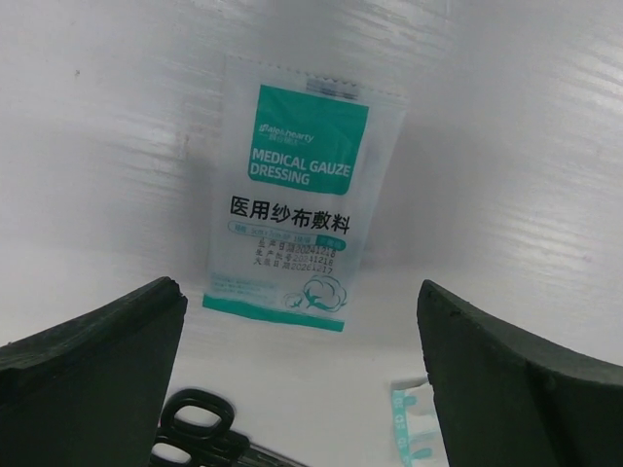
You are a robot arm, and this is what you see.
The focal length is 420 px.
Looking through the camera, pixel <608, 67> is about 13.5 centimeters away.
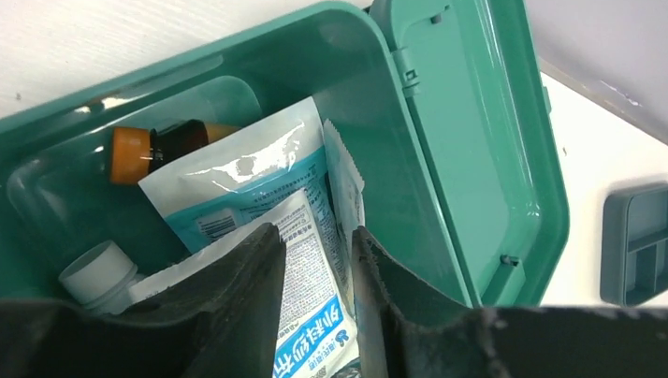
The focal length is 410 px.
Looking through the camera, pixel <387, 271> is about 9.7 centimeters away.
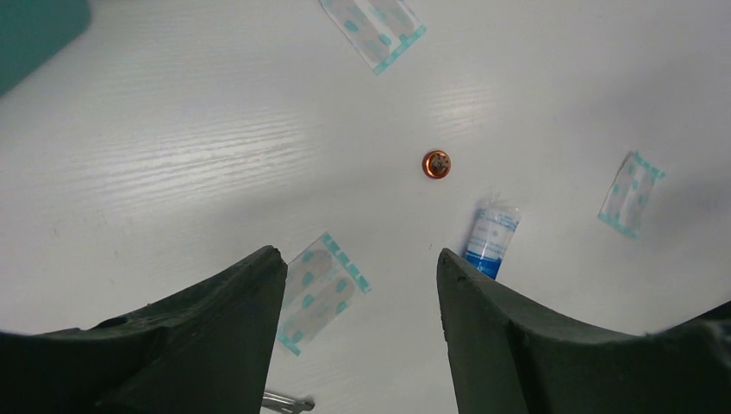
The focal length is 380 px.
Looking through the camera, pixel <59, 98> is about 25.6 centimeters away.
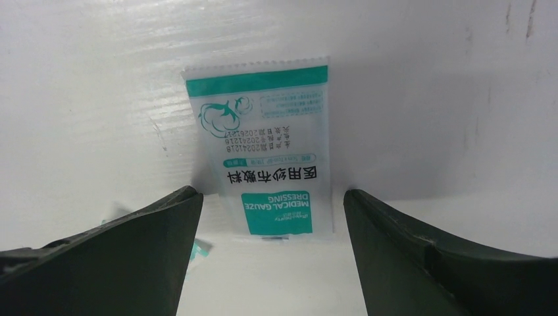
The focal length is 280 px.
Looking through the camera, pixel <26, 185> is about 15.5 centimeters away.
